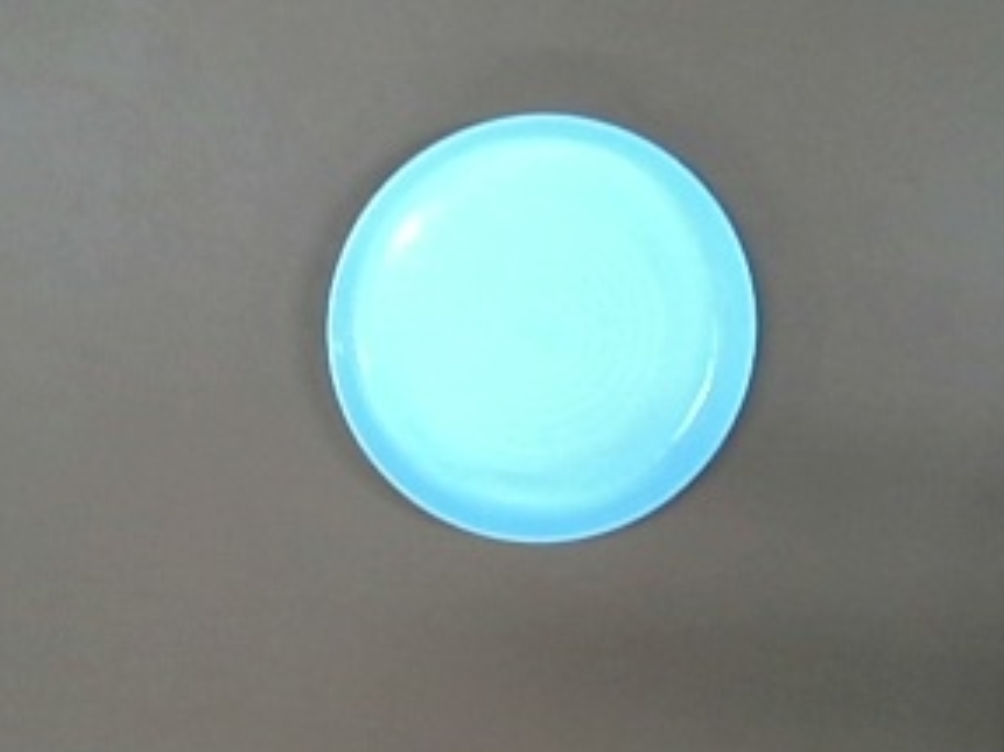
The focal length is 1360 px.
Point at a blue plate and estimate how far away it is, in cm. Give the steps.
Location: (543, 323)
Endpoints: (327, 328), (757, 328)
Apparent span = 757 - 327 = 430 px
Physical span ≈ 18.7 cm
Distance = focal length × physical span / apparent span = 1360 × 18.7 / 430 = 59.1 cm
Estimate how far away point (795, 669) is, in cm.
62.3
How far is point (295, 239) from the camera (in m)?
0.61
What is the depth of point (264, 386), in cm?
61.8
